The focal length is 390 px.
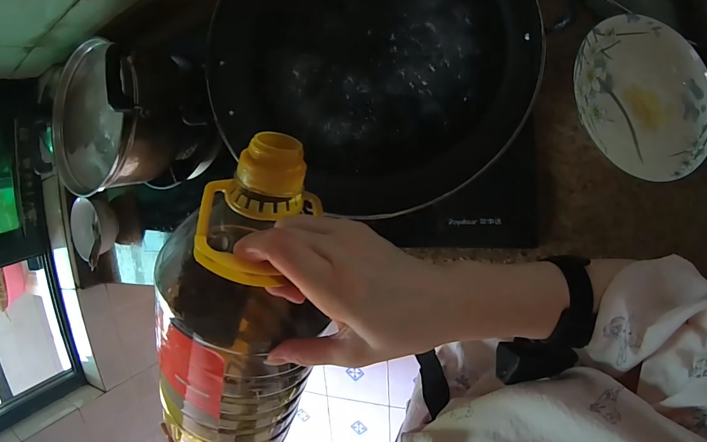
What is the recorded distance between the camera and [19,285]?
1274 millimetres

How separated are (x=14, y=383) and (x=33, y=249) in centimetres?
127.2

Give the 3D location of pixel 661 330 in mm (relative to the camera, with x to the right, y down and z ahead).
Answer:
(212, 66, 196)

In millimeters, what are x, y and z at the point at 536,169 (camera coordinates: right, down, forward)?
(234, -71, 458)

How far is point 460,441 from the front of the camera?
25.3 cm

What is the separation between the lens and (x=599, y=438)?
0.160 metres

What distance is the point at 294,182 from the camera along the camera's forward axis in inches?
10.50

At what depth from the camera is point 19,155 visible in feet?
2.332

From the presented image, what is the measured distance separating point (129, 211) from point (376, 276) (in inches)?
30.99

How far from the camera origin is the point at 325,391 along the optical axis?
157.6 centimetres

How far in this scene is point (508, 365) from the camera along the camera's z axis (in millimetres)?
274

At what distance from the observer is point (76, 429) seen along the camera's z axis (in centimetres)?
69.3

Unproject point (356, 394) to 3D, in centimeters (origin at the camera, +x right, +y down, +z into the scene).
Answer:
(1.8, 72.9, 153.5)

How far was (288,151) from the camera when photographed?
0.260 metres
